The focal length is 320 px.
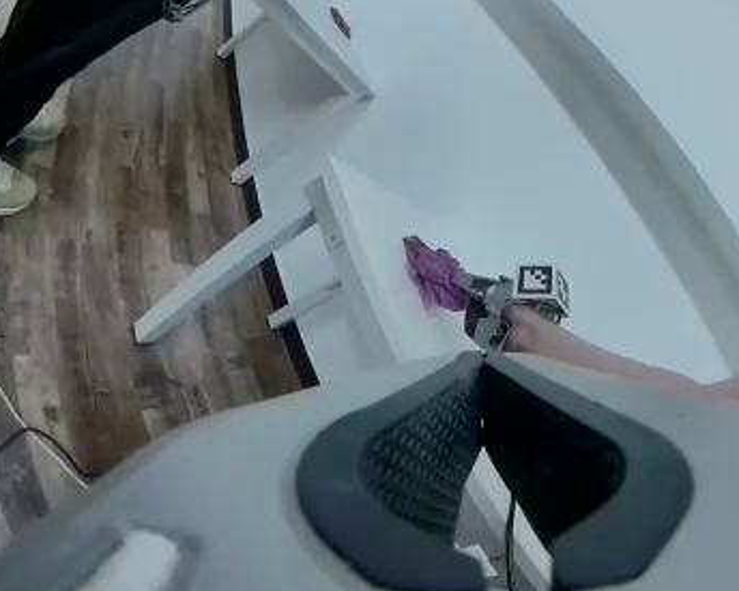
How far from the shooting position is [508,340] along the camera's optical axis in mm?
457

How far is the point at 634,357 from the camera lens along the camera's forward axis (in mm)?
748

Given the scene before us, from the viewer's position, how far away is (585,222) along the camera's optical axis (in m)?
0.787

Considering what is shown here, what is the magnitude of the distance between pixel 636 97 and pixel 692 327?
27.80 inches

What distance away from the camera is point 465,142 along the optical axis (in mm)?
956

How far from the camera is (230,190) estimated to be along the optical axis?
1.404 metres

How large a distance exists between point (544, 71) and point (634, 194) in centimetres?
53.4

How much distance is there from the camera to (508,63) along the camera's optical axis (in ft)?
2.825

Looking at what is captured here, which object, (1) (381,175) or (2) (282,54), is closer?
(1) (381,175)

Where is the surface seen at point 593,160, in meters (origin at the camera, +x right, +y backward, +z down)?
(0.663, -0.754, -0.384)

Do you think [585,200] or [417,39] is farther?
[417,39]

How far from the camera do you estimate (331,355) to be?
1.233 m

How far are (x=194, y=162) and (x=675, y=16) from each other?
6.179ft

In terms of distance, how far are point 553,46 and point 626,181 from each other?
0.574 metres

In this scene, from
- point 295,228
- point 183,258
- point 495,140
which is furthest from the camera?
point 183,258

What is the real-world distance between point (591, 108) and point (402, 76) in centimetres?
72.8

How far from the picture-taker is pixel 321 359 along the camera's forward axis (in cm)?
125.8

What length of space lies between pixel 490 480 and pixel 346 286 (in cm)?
35.3

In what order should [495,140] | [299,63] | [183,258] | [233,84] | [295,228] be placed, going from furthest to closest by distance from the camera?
[233,84]
[299,63]
[183,258]
[495,140]
[295,228]

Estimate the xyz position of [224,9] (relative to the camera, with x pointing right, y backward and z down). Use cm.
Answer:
(-115.3, -170.3, -177.5)

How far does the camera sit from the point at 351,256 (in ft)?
1.634

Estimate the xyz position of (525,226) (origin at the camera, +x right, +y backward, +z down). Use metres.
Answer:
(0.457, -0.878, -0.191)

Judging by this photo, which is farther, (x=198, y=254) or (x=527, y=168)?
(x=198, y=254)
